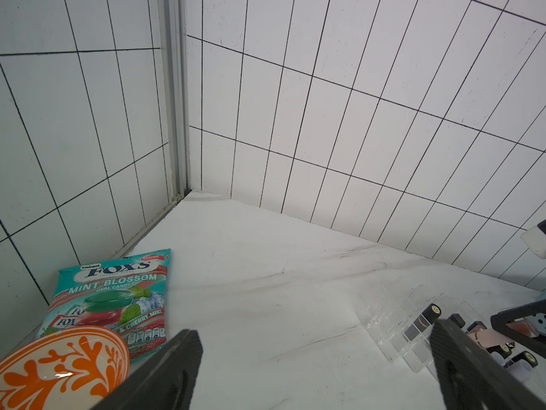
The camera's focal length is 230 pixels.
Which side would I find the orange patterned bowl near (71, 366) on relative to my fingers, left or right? Left.
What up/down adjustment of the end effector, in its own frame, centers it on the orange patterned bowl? Down by 163 millimetres.
